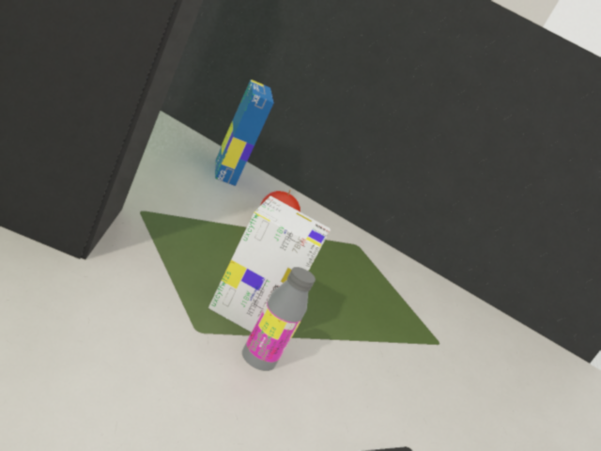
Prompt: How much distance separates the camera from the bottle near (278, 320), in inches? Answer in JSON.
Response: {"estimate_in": 30.9}

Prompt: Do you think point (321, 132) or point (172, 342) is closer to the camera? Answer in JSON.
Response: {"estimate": "point (172, 342)"}

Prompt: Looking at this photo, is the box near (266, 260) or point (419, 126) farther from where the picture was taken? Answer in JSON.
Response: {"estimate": "point (419, 126)"}

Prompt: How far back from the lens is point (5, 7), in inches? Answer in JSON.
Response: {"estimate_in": 28.5}

